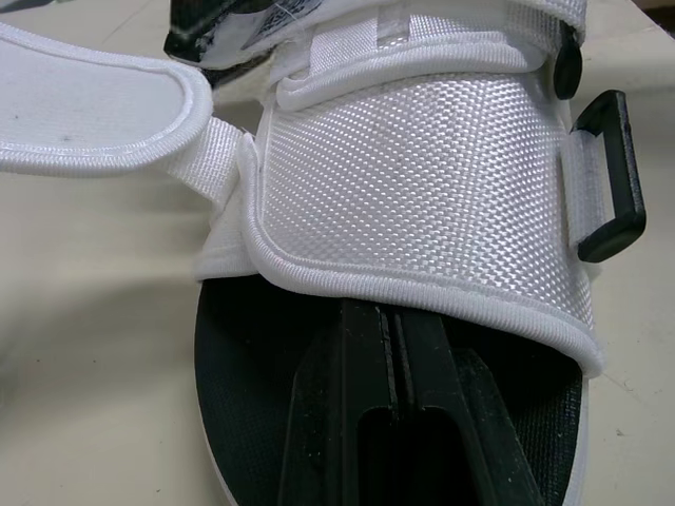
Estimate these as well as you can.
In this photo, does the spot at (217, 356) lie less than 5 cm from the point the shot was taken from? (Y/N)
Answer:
N
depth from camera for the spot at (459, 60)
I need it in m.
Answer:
About 0.088 m
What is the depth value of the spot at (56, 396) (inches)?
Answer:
About 4.6 in
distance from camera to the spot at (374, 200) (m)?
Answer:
About 0.081 m
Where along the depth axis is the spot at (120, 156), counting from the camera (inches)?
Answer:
About 3.7 in
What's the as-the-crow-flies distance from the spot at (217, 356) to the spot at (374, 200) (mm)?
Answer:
About 60 mm
